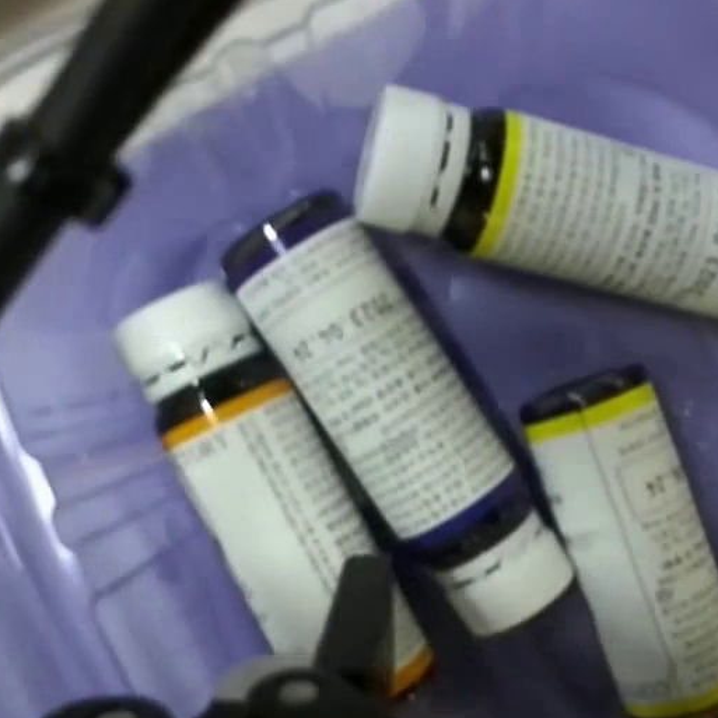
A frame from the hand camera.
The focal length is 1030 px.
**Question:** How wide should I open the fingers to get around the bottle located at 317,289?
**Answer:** roughly 24 millimetres

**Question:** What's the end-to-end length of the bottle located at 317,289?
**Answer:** Roughly 80 millimetres.

